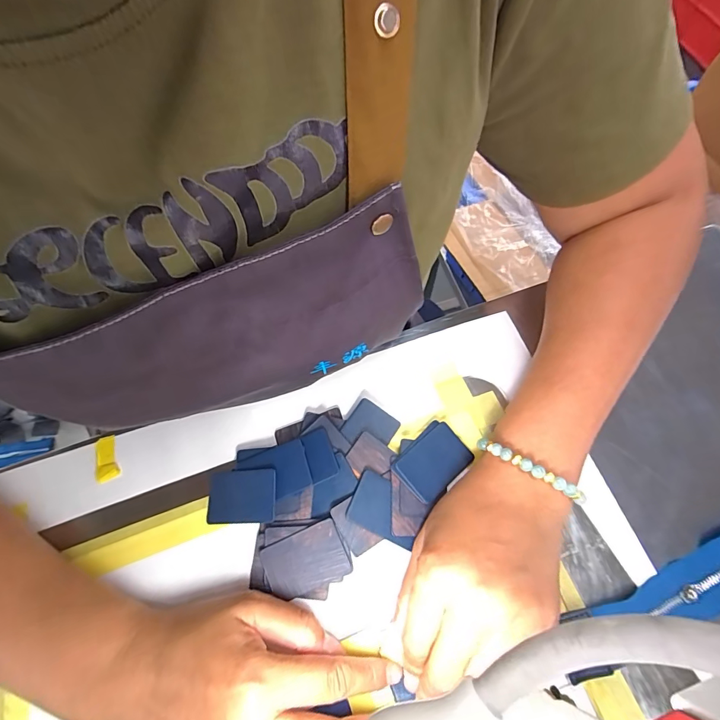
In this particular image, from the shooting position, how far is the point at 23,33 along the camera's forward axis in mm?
112

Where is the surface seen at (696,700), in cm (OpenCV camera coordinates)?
(10.6, 10.7, 12.4)

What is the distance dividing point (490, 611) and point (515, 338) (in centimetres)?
20.4

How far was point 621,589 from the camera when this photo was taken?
24.8cm

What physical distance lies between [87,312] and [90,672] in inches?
7.37

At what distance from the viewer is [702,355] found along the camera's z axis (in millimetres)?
315

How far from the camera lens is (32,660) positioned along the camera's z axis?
202 mm

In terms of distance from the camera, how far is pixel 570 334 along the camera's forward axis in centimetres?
25.7

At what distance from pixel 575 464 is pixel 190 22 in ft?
0.898

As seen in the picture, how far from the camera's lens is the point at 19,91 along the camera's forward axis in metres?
0.123

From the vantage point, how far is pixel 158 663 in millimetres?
207

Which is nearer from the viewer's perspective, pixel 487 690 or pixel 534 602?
pixel 487 690

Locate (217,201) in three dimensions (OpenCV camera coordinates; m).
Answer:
(-0.059, -0.066, 0.164)

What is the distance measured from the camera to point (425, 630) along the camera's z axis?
8.01 inches

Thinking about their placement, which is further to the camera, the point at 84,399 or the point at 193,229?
the point at 84,399

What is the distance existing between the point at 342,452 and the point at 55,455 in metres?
0.220

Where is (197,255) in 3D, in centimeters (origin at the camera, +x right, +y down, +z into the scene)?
(-7.2, -4.6, 17.5)

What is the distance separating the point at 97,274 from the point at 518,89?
225mm

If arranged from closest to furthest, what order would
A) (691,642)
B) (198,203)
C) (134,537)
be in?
(691,642) → (198,203) → (134,537)

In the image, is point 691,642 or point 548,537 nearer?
point 691,642

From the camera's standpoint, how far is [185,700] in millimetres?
194

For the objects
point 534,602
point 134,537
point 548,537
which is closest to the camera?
point 534,602

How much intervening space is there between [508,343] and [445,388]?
6.7 centimetres
